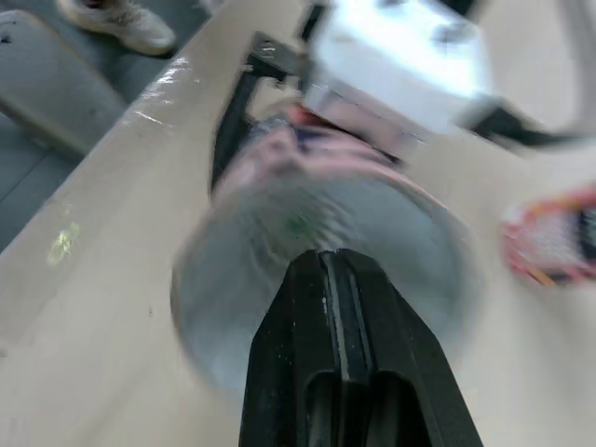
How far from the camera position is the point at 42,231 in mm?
195

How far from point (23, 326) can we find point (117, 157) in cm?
10.2

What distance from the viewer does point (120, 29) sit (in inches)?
34.31

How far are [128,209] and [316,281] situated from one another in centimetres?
17.2

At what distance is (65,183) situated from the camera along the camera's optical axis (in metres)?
0.205

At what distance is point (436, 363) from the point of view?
0.061 metres

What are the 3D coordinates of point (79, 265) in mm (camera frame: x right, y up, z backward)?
(-119, -22, -196)

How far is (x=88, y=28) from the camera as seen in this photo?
0.869 m

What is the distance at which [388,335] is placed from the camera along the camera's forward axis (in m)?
0.062

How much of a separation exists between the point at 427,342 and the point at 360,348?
0.042 ft

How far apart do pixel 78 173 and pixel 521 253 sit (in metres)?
0.294

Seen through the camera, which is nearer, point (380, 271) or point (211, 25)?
point (380, 271)

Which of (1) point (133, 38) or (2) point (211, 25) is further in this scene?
(1) point (133, 38)

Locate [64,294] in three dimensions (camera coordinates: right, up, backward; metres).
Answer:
(-0.124, -0.037, -0.191)

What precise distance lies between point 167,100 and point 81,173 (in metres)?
0.069

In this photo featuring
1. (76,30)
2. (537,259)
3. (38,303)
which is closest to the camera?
(38,303)

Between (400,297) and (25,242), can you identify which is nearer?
(400,297)

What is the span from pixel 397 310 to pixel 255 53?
119mm

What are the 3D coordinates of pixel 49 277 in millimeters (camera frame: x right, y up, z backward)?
(-132, -28, -191)

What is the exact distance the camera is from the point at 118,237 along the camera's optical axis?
8.05 inches

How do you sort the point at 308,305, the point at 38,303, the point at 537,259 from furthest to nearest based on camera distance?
the point at 537,259, the point at 38,303, the point at 308,305

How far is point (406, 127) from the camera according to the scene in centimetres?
10.7

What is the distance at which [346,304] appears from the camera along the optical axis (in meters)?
0.068
